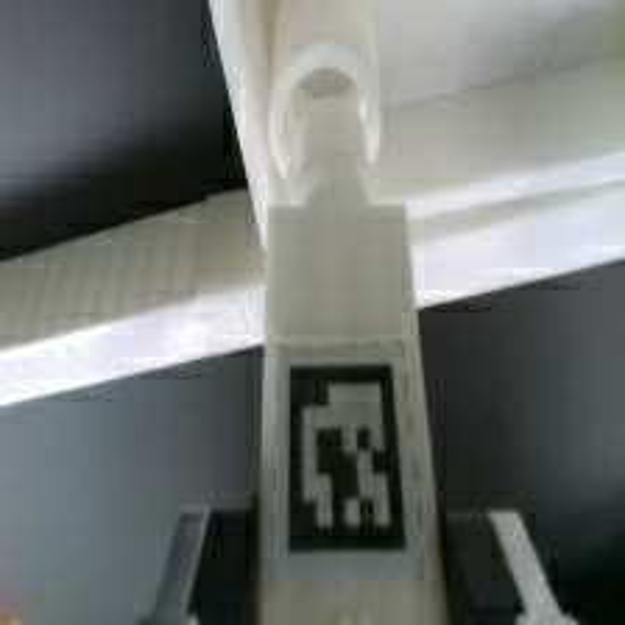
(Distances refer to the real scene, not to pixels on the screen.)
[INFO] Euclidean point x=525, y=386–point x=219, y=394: 6.8 in.
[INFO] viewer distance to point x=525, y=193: 5.7 in.
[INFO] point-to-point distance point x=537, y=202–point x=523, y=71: 1.1 in.
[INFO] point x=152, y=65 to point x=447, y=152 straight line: 4.1 in.
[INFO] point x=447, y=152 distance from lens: 6.0 in.
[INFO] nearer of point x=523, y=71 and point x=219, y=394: Point x=523, y=71.
